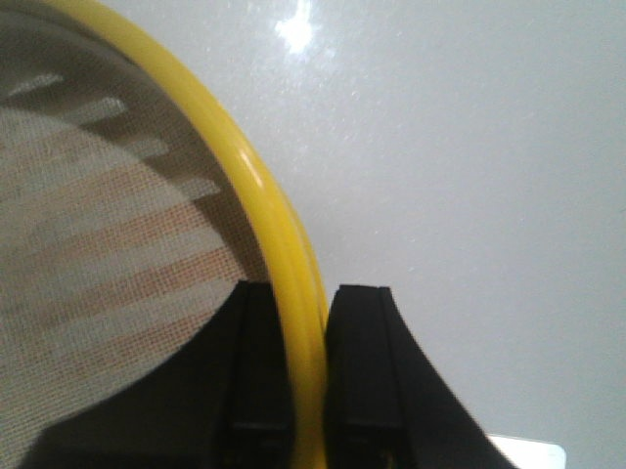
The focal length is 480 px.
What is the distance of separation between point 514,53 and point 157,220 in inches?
6.25

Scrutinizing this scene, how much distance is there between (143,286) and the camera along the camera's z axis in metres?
0.15

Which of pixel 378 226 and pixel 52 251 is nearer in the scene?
pixel 52 251

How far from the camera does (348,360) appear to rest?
0.09 m

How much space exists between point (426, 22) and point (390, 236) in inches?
3.61

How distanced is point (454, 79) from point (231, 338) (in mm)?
156

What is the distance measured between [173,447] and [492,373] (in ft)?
0.52

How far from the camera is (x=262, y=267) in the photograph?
5.80 inches

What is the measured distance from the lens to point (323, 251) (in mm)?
192

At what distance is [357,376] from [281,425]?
0.02 m

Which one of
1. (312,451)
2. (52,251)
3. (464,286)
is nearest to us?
(312,451)

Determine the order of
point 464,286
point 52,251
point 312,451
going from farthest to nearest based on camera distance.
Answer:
point 464,286 → point 52,251 → point 312,451

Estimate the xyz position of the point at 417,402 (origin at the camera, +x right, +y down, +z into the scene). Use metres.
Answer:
(0.017, 0.030, 0.078)

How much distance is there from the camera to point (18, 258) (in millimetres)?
157

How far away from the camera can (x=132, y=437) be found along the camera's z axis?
6.3cm

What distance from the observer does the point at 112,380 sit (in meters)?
0.15

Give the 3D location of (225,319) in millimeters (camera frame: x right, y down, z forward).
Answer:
(-17, 21, 95)

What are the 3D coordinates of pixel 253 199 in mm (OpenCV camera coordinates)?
(-13, -3, 100)

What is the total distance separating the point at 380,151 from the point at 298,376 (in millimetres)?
124

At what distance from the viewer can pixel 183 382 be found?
0.08 m

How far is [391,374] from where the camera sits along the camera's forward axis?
84 millimetres

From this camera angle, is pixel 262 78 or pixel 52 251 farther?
pixel 262 78
